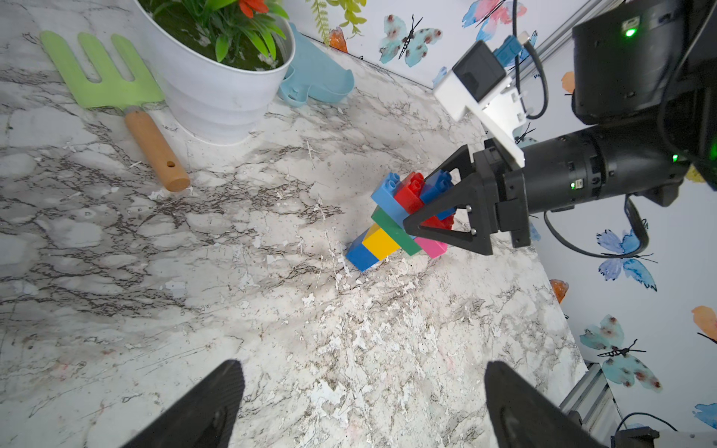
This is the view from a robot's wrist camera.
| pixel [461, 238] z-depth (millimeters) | 209 |
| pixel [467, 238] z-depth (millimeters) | 208 |
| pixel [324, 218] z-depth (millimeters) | 343 |
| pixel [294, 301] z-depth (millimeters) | 282 |
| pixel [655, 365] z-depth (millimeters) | 537 |
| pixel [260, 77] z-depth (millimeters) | 222 |
